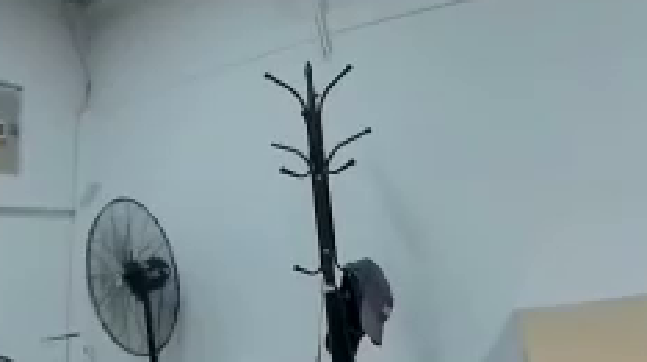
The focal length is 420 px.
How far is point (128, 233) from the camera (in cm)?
220.2
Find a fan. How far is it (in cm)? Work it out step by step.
Pixel: (131, 266)
Edge pixels: (95, 310), (178, 310)
Apparent size = 178 - 95 = 83 px
Actual size ≈ 45.8 cm
Distance from the camera = focal length · actual size / apparent size = 420 · 45.8 / 83 = 231.8 cm
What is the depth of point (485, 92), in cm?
194.7
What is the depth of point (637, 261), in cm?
160.1
